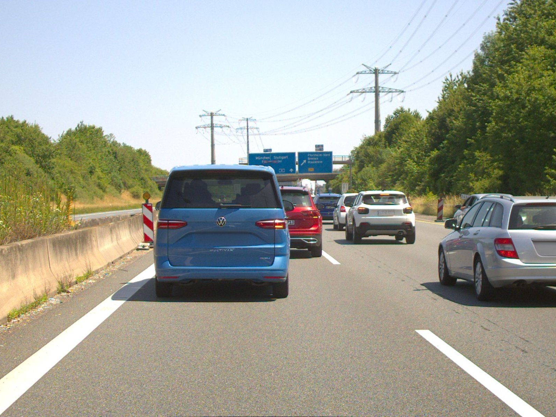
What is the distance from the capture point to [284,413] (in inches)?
319

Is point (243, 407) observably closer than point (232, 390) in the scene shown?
Yes

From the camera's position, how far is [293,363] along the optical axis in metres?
10.5

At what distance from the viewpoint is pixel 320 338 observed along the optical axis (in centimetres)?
1218

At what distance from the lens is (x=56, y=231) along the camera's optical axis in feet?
61.3

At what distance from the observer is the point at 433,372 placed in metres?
10.0

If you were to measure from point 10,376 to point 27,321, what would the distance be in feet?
12.6

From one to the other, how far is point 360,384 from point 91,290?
9.29m

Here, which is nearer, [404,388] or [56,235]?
[404,388]

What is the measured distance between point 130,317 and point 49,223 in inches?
198

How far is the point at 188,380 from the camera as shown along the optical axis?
951 cm

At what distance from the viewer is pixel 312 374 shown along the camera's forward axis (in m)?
9.89

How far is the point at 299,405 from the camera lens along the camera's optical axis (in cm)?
848

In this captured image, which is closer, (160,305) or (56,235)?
(160,305)

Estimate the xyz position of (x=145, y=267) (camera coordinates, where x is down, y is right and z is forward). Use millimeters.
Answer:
(1152, -2608, 23410)

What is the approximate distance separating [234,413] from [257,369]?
198 centimetres

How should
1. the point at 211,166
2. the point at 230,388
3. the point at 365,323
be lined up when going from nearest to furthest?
the point at 230,388
the point at 365,323
the point at 211,166

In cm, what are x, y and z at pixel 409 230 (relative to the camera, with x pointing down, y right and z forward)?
(62, 371, 3377)

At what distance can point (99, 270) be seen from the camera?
20.3 meters

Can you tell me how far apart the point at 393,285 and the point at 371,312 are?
427 cm

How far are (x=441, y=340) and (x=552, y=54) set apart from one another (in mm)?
60759

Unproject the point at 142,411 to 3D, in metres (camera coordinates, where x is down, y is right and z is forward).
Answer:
(1.40, -0.94, 8.25)

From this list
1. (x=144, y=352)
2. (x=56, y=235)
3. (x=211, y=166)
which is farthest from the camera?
(x=56, y=235)
